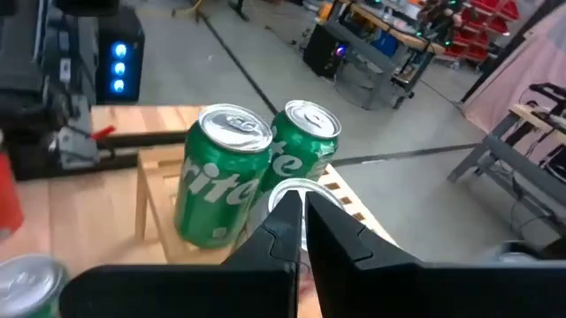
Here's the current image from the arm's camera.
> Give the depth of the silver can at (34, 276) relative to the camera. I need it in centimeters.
24.0 centimeters
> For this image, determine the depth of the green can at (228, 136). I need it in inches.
7.8 inches
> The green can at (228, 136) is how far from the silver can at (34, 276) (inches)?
8.3 inches
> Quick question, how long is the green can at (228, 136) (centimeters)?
12.6 centimeters
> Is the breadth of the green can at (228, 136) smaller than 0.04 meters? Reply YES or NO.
NO
